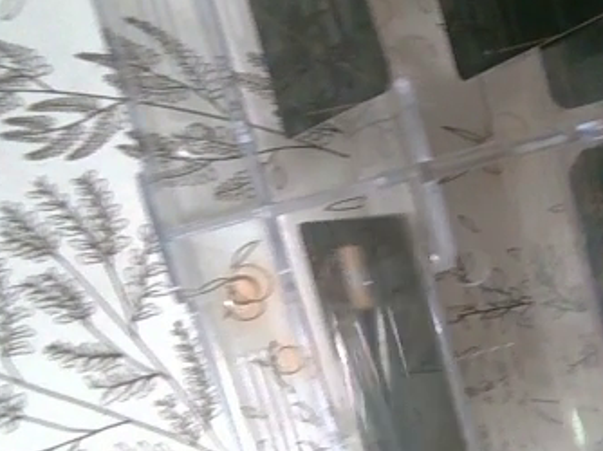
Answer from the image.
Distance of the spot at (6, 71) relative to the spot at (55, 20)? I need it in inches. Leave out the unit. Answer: 0.6
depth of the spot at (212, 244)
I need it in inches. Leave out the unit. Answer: 6.7
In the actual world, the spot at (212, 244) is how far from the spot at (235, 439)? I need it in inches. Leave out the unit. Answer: 1.9
